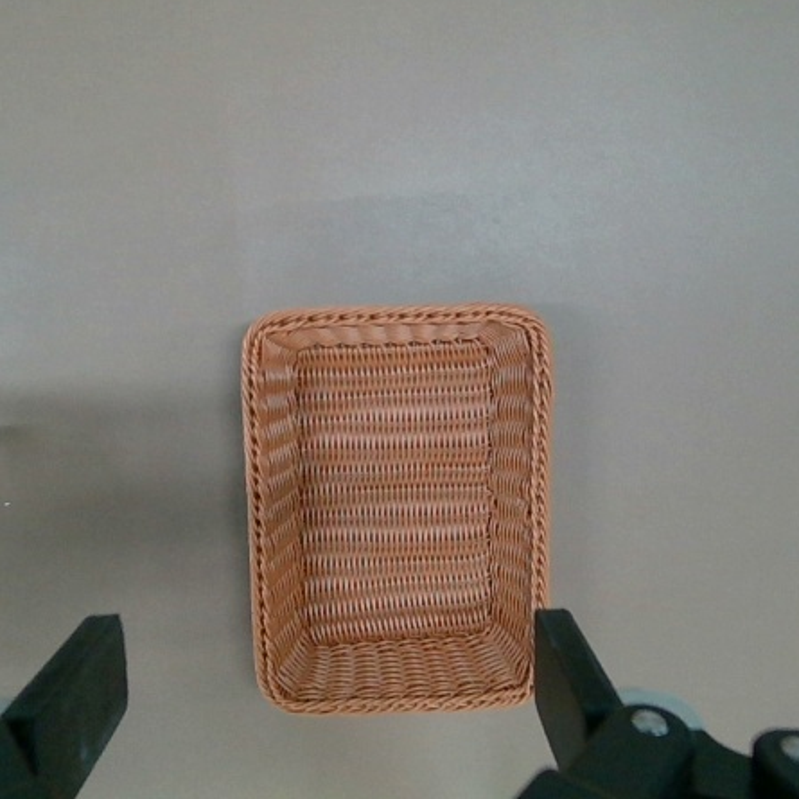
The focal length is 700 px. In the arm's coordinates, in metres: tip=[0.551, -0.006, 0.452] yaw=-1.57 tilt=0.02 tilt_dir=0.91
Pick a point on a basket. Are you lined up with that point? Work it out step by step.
Basket: at (397, 430)
Where the gripper would land: (367, 387)
Gap right in the picture ~ 0.027 m
Gap up in the picture ~ -0.038 m
Picture right, in the arm's axes = (cos(yaw), sin(yaw)) = (cos(-1.57), sin(-1.57)) = (0.001, -1.000)
Picture up, in the arm's axes = (-sin(yaw), cos(yaw)) = (1.000, 0.001)
Move = gap right * picture right + gap up * picture up = 0.027 * (0.001, -1.000) + (-0.038) * (1.000, 0.001) = (-0.038, -0.027) m
Goal = tip + move = (0.551, -0.006) + (-0.038, -0.027) = (0.513, -0.033) m
Distance to move = sqrt((-0.038)**2 + (-0.027)**2) = 0.047 m
Lined up (within 0.02 m)? 0.047 >= 0.02, so no
